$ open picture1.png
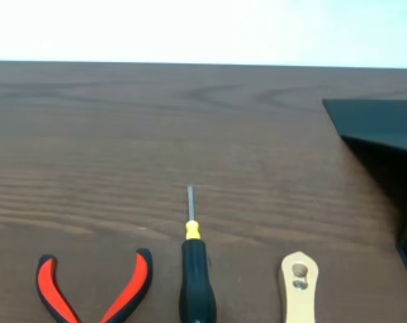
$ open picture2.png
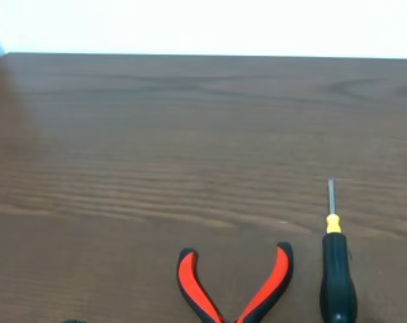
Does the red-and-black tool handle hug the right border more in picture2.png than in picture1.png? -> Yes.
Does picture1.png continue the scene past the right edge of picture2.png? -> Yes.
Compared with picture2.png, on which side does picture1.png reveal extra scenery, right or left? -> Right.
